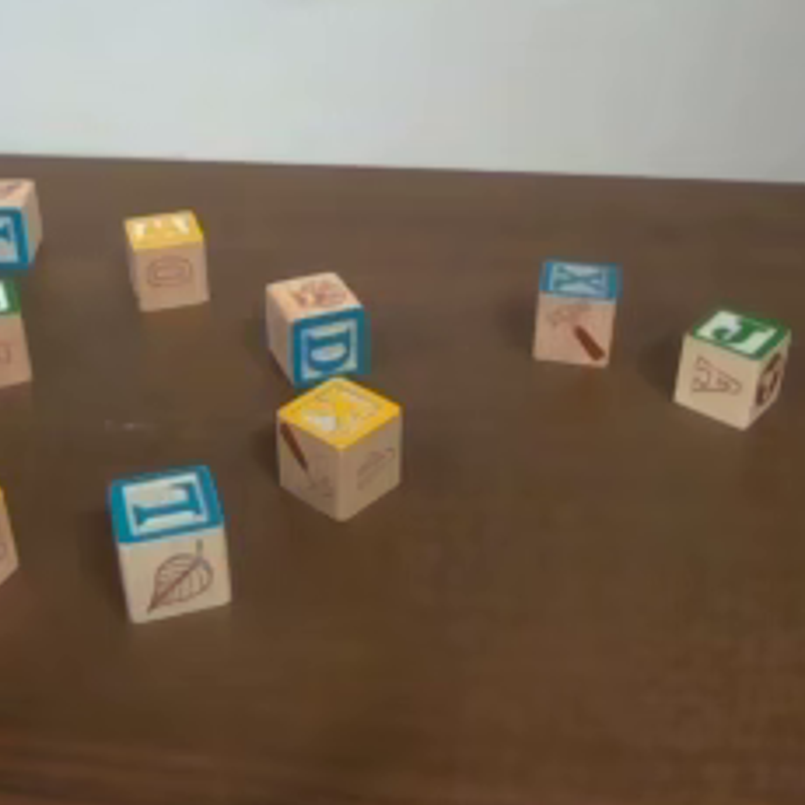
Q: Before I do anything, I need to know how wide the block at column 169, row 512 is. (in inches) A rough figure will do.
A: From the image, the width of the block at column 169, row 512 is estimated at 1 inch.
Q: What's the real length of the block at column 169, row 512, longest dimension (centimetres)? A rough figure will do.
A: End to end, the block at column 169, row 512 spans about 4 centimetres.
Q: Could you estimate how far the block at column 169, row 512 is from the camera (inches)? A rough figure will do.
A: From the lens, the block at column 169, row 512 is about 13 inches away.
